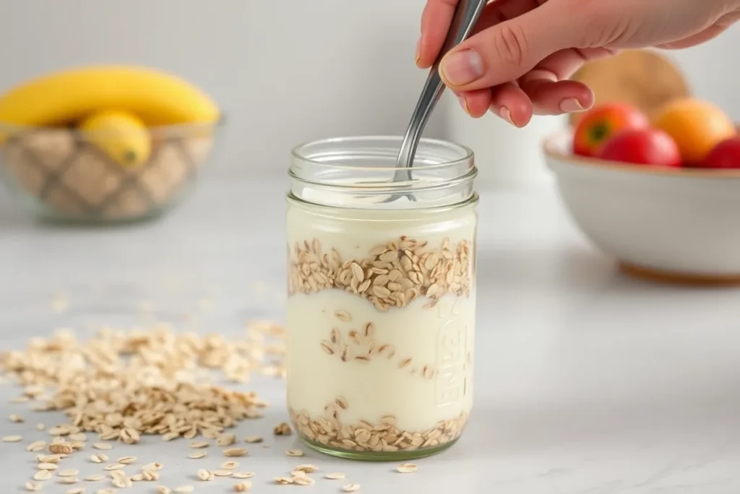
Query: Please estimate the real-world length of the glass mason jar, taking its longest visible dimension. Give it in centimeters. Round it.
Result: 15 cm
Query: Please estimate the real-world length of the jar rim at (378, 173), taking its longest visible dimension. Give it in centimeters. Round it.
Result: 9 cm
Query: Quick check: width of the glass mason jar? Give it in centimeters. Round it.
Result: 9 cm
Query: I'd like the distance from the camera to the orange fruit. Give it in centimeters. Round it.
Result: 106 cm
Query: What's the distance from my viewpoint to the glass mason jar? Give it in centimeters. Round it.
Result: 73 cm
